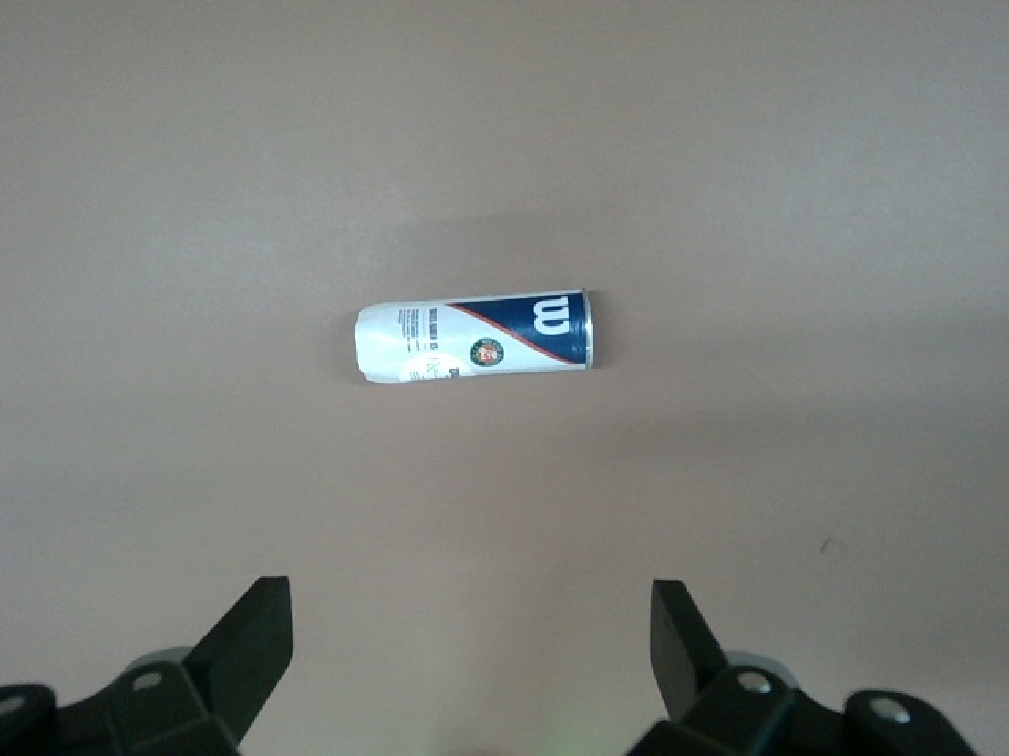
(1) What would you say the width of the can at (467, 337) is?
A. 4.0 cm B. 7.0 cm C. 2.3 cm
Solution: B.
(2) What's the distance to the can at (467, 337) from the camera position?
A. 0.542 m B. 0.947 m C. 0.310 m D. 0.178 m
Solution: A.
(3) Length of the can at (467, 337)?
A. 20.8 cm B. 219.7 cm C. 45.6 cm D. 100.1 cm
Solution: A.
